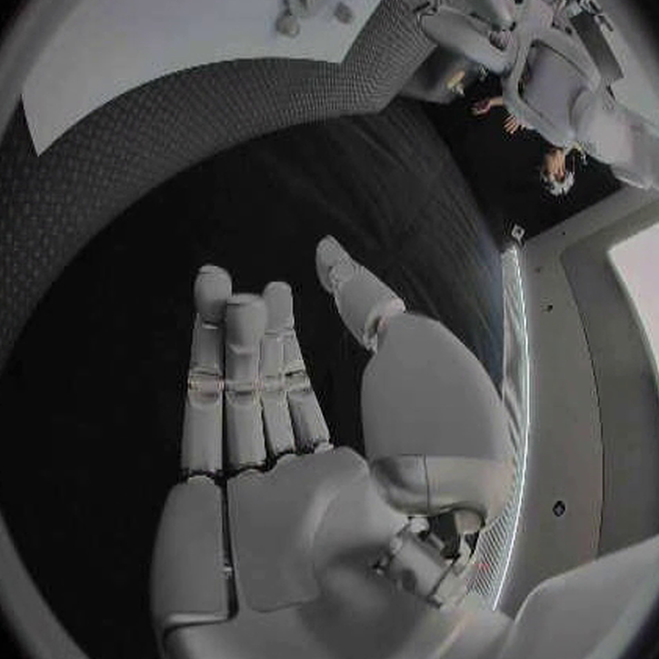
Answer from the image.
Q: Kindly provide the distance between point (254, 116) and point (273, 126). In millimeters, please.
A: 61 millimeters
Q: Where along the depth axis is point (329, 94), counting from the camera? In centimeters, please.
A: 31.5 centimeters
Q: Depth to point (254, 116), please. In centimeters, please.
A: 23.3 centimeters
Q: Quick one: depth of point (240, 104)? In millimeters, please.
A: 193 millimeters
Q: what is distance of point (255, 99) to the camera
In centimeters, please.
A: 20.6 centimeters
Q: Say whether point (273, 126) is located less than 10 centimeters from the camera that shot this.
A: no
